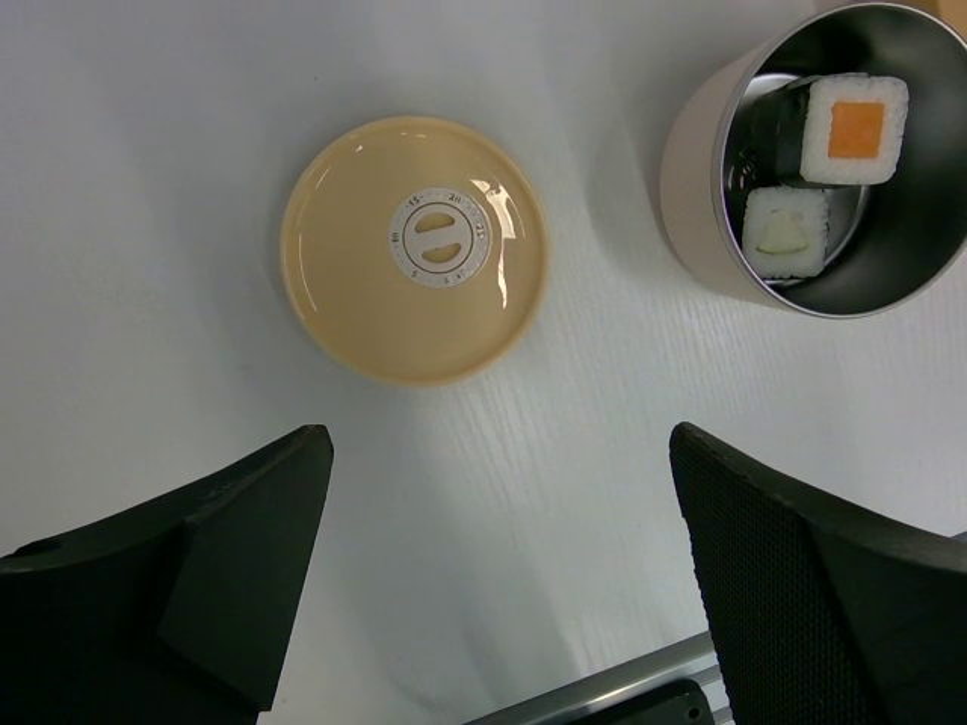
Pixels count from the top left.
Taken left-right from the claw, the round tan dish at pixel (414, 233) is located 3.5 cm left.
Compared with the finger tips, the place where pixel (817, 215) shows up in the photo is higher.
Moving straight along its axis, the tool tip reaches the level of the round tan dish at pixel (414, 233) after 12.6 cm.
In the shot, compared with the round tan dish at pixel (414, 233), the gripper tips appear lower.
